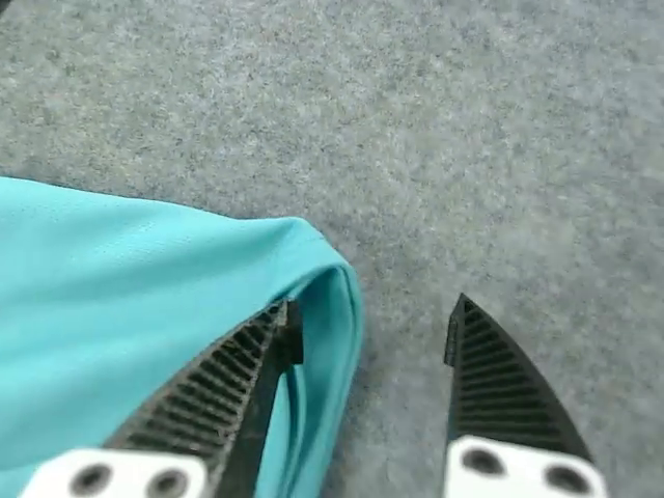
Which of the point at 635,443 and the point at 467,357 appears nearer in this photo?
the point at 467,357

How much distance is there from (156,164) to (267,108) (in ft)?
0.168

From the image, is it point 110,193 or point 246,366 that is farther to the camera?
point 110,193

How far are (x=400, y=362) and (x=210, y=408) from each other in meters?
0.102

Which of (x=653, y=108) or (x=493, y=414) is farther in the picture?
(x=653, y=108)

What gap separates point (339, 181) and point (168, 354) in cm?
9.1

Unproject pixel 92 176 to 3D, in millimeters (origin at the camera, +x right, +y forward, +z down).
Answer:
(-96, 194, -27)

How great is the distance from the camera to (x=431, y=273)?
0.603 feet

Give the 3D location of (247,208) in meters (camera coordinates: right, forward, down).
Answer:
(-0.032, 0.189, -0.014)

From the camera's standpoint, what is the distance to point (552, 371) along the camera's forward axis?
17.8cm

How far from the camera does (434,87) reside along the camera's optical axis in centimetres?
19.6

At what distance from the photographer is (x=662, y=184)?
188 millimetres

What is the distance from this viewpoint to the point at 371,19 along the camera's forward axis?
0.201m

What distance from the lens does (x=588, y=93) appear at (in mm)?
194

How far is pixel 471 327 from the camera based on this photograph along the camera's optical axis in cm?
11.7

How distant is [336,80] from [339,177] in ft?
0.138

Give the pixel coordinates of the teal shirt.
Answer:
(157, 301)

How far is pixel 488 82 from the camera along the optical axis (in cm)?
19.5
